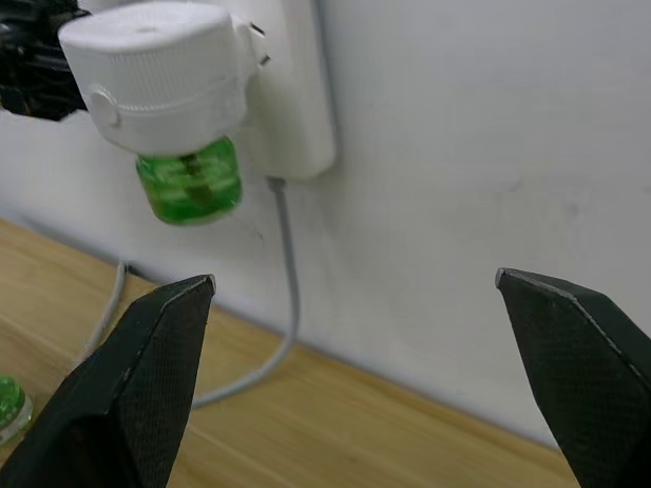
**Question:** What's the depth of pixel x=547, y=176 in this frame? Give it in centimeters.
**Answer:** 19.8 centimetres

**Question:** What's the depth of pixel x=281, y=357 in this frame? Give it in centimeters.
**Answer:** 33.7 centimetres

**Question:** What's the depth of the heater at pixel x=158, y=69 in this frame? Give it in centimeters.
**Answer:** 14.4 centimetres

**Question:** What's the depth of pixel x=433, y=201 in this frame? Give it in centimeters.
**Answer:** 23.6 centimetres

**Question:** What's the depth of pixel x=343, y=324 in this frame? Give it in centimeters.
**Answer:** 34.7 centimetres

